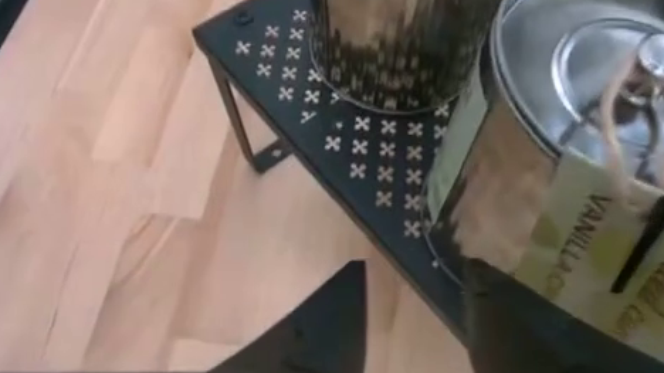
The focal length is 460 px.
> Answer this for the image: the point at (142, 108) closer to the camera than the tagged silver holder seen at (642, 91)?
No.
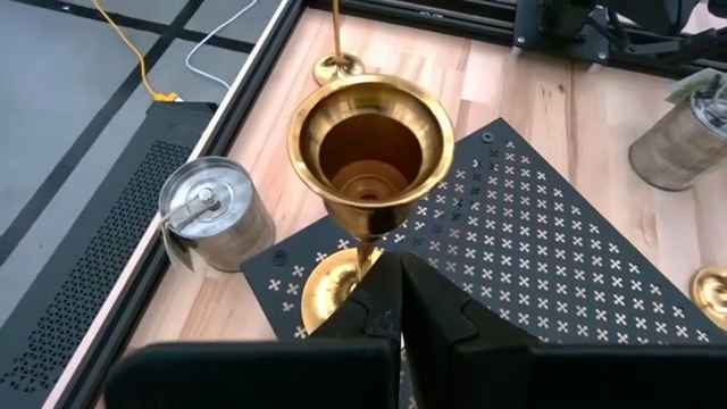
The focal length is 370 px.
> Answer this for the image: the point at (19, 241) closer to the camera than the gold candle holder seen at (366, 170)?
No.
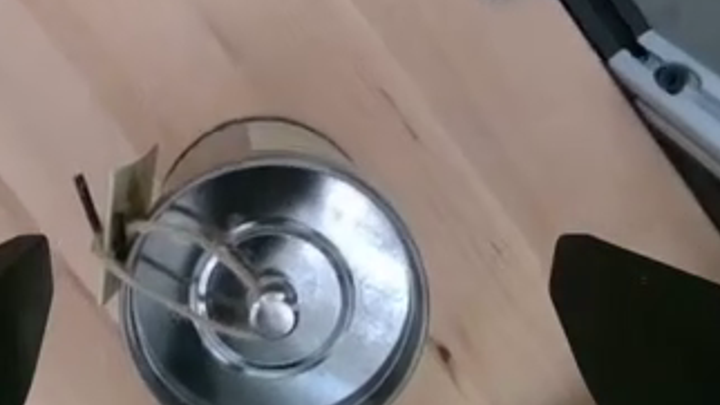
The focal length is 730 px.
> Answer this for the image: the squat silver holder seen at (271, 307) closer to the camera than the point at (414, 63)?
Yes.
